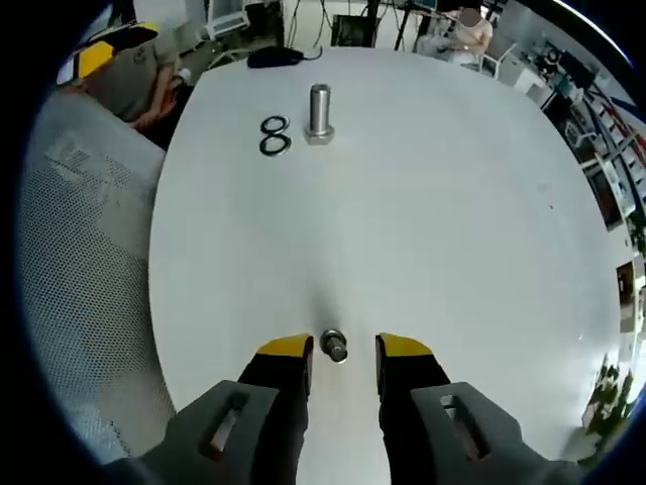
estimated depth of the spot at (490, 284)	17.5cm.
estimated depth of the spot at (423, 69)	32.9cm.
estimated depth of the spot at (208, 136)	21.5cm.
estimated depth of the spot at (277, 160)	20.4cm.
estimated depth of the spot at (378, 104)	25.1cm.
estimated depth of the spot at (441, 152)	22.8cm.
